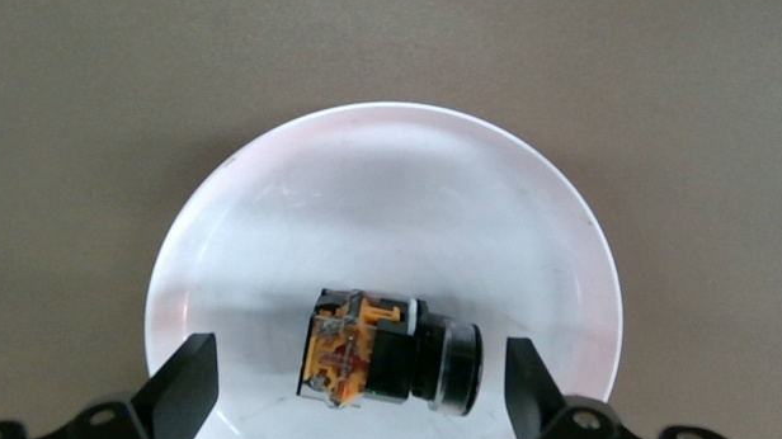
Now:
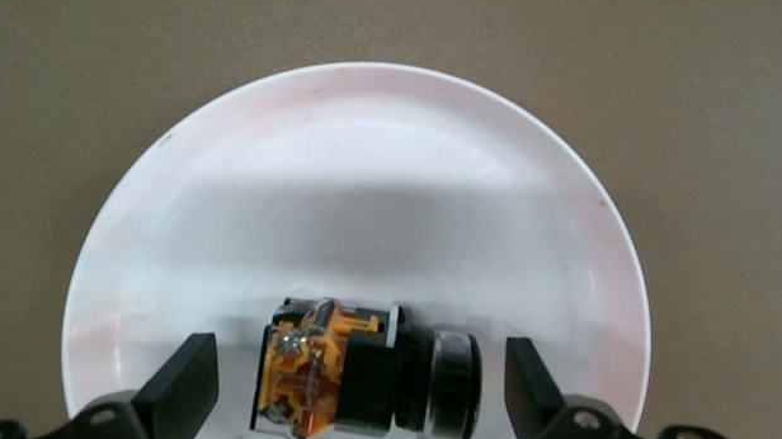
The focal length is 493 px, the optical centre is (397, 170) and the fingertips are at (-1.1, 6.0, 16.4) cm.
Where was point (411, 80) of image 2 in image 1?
[433, 116]
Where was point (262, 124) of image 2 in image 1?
[306, 147]
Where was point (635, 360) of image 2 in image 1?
[609, 348]
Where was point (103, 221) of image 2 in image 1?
[176, 228]
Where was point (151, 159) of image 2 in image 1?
[216, 178]
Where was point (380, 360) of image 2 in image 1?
[402, 346]
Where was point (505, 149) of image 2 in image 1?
[510, 172]
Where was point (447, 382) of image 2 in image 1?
[455, 363]
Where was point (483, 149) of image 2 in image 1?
[490, 171]
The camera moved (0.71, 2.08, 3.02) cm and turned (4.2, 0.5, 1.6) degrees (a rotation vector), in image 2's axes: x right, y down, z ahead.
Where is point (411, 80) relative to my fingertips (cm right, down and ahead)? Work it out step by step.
Match in image 1: (433, 116)
Lens distortion: small
Without the rotation = (433, 116) rotated by (-4.2, -0.5, -1.6) degrees = (427, 151)
Shift in y = 151 - 80 = 71 px
Pixels from centre = 151 - 170 = -19 px
Depth = (focal length · move down - pixels from centre · move ahead) / shift = (493 · 2.08 - (-19) · 3.02) / 71 = (1025.44 - (-57.38)) / 71 = 1082.82 / 71 = 15.3 cm
Right of the camera = (x - centre x) · depth / focal length = (411 - 397) · 15.3 / 493 = 0.4 cm
Down from the camera = (y - centre y) · depth / focal length = (80 - 170) · 15.3 / 493 = -2.8 cm
From the fingertips = (right, down, depth) - fingertips = (0.4, -2.8, 15.3) - (-1.1, 6.0, 16.4) = (1.5, -8.8, -1.1) cm
Between the fingers? no
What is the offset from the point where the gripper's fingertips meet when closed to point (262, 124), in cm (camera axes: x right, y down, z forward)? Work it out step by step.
Match in image 1: (306, 147)
Lens distortion: small
Without the rotation = (306, 147) rotated by (-4.2, -0.5, -1.6) degrees = (301, 186)
Shift in y = 186 - 124 = 62 px
Pixels from centre = 186 - 170 = 16 px
Depth = (focal length · move down - pixels from centre · move ahead) / shift = (493 · 2.08 - 16 · 3.02) / 62 = (1025.44 - 48.32) / 62 = 977.12 / 62 = 15.8 cm
Right of the camera = (x - centre x) · depth / focal length = (262 - 397) · 15.8 / 493 = -4.3 cm
Down from the camera = (y - centre y) · depth / focal length = (124 - 170) · 15.8 / 493 = -1.5 cm
From the fingertips = (right, down, depth) - fingertips = (-4.3, -1.5, 15.8) - (-1.1, 6.0, 16.4) = (-3.2, -7.5, -0.6) cm
Between the fingers? no
